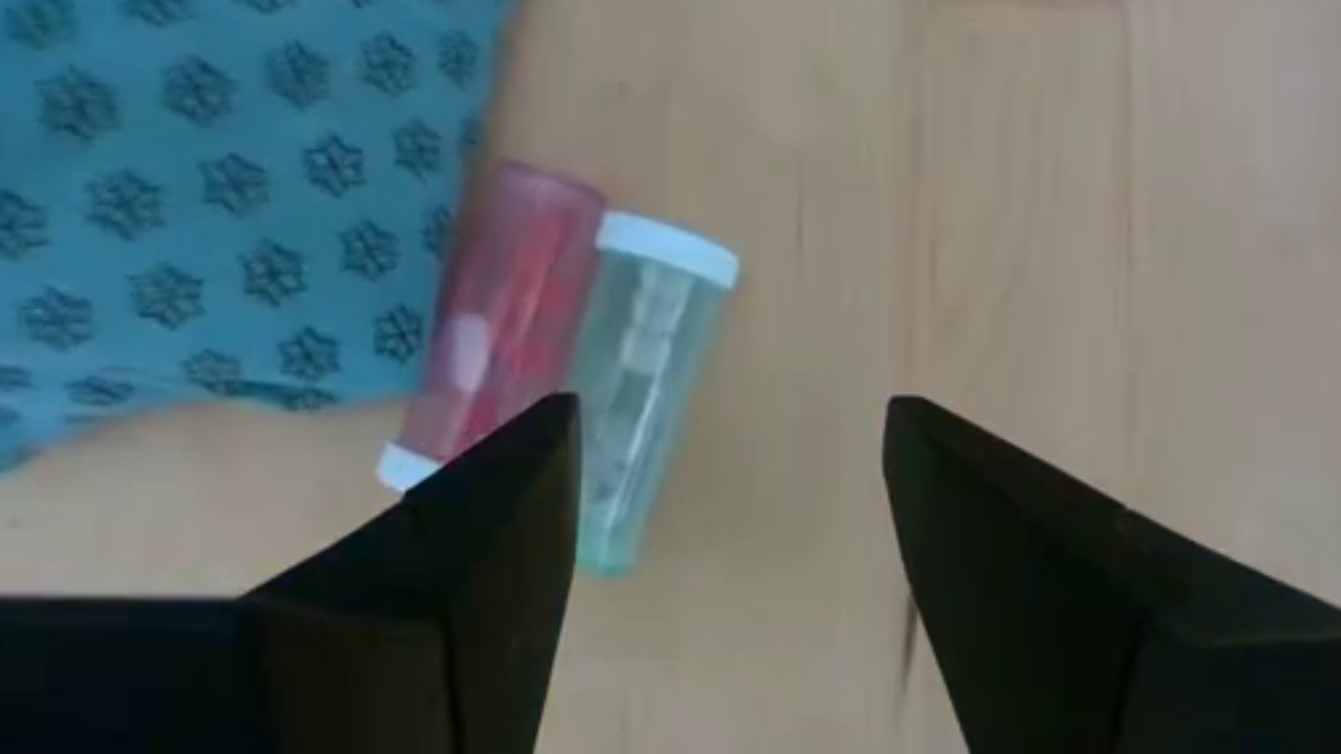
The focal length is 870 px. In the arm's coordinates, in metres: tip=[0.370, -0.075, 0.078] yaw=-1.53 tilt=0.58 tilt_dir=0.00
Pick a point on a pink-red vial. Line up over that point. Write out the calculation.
Pink-red vial: at (499, 318)
Going straight down, the gripper lands at: (689, 452)
Error right in the picture ≈ -0.036 m
Error up in the picture ≈ 0.023 m
Picture right, in the arm's axes = (cos(yaw), sin(yaw)) = (cos(-1.53), sin(-1.53)) = (0.041, -0.999)
Picture up, in the arm's axes = (-sin(yaw), cos(yaw)) = (0.999, 0.041)
Move = error right · picture right + error up · picture up = -0.036 · (0.041, -0.999) + 0.023 · (0.999, 0.041) = (0.022, 0.037) m
New position = tip + move = (0.370, -0.075) + (0.022, 0.037) = (0.392, -0.038) m
Distance to move = √(0.022² + 0.037²) = 0.043 m
Lined up before the move (within 0.02 m)? 0.043 ≥ 0.02, so no
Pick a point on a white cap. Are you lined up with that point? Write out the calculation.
White cap: at (670, 249)
Going straight down, the gripper lands at: (689, 452)
Error right in the picture ≈ -0.004 m
Error up in the picture ≈ 0.038 m
Picture right, in the arm's axes = (cos(yaw), sin(yaw)) = (cos(-1.53), sin(-1.53)) = (0.041, -0.999)
Picture up, in the arm's axes = (-sin(yaw), cos(yaw)) = (0.999, 0.041)
Move = error right · picture right + error up · picture up = -0.004 · (0.041, -0.999) + 0.038 · (0.999, 0.041) = (0.038, 0.006) m
New position = tip + move = (0.370, -0.075) + (0.038, 0.006) = (0.408, -0.069) m
Distance to move = √(0.038² + 0.006²) = 0.038 m
Lined up (within 0.02 m)? 0.038 ≥ 0.02, so no
